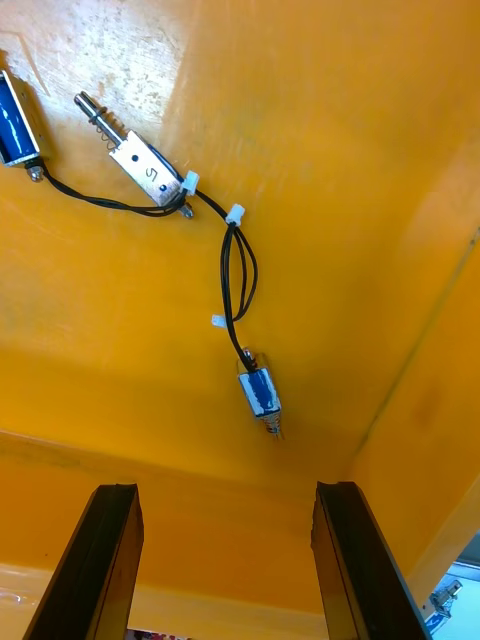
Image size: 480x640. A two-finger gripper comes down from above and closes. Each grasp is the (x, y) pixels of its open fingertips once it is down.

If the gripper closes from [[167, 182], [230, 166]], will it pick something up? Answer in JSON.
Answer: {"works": false, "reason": "slips"}

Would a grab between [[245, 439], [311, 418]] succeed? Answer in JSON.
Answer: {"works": false, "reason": "off_balance"}

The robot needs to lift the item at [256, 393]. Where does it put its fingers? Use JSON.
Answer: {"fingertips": [[205, 335], [261, 323]]}

